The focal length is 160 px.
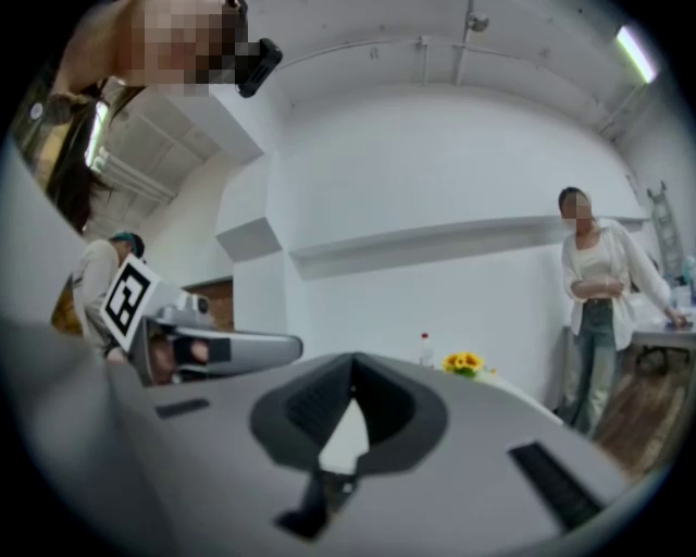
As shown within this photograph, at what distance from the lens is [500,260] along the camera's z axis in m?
0.755

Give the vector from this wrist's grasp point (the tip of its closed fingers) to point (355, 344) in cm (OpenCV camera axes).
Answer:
(2.7, 33.4, 77.6)

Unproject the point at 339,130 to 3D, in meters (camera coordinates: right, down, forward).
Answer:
(-0.082, -1.021, 0.929)

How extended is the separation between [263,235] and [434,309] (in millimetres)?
988

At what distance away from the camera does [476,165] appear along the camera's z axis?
700 mm

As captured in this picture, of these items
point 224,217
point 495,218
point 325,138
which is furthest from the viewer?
point 325,138

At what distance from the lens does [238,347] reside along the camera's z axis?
3.91 inches

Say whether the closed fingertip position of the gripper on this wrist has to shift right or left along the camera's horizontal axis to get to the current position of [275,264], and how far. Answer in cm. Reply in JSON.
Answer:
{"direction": "left", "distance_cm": 40.2}

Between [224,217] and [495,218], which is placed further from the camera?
[224,217]

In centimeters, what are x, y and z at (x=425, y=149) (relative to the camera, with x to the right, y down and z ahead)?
(43.5, -73.9, 77.6)

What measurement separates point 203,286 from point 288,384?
5.917ft

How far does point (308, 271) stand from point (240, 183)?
2.332ft

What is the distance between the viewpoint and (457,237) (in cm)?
82.6

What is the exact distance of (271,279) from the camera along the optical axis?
0.832 m

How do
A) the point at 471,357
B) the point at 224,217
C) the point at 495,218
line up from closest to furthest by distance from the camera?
1. the point at 471,357
2. the point at 495,218
3. the point at 224,217

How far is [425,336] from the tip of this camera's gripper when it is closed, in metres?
0.670

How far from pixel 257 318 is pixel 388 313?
725mm

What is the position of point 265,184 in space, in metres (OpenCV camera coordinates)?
(-0.465, -0.495, 0.767)

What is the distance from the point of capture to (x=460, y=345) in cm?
75.5

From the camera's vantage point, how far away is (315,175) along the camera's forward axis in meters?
0.898

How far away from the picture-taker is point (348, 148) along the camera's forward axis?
2.899 ft

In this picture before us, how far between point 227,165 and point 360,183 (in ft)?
4.874

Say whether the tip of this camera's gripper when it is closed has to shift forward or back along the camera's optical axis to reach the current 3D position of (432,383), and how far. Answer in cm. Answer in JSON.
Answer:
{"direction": "back", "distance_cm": 4.1}

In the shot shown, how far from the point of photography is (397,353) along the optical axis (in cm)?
82.8

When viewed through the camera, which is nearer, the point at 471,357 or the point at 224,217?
the point at 471,357

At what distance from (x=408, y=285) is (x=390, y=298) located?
118 mm
